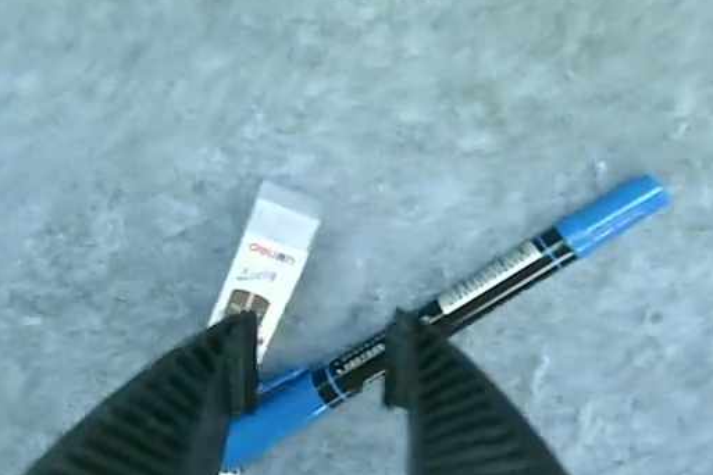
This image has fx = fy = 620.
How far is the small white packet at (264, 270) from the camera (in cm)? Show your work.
True size: about 1.7 cm
Endpoints: (234, 259), (296, 283)
Size in pixels = sqrt((296 - 234)^2 + (283 - 259)^2) = 66 px
Depth = focal length * true size / size in pixels = 620 * 1.7 / 66 = 16.0 cm
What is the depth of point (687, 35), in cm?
14.3
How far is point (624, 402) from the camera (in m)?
0.177
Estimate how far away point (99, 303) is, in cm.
17.2
